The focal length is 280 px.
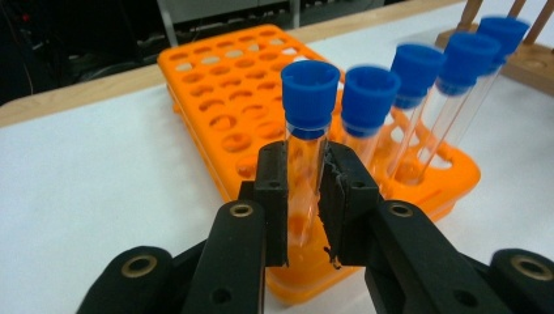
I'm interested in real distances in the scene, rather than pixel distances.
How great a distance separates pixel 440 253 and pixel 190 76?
21.9cm

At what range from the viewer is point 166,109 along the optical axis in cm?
28.0

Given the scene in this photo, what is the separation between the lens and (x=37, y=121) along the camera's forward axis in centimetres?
27.3

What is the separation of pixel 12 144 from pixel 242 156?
23.3cm

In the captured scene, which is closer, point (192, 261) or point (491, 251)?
point (192, 261)

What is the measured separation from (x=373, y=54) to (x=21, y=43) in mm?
1281

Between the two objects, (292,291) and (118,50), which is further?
(118,50)

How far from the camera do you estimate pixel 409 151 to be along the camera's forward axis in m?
0.137

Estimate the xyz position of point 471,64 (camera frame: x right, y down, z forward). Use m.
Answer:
(0.068, -0.032, 0.098)

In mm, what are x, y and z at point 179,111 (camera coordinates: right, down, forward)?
(-84, -39, 245)

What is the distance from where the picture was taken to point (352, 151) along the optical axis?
0.092 metres

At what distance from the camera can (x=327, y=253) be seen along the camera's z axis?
10.3 cm

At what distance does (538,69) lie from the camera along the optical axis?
0.280 meters

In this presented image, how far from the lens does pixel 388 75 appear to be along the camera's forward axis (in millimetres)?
70

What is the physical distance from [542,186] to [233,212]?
23.5 cm

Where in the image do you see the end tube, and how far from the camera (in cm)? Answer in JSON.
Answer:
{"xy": [310, 98], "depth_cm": 6.4}

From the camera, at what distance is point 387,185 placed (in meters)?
0.136

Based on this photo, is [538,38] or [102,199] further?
[538,38]
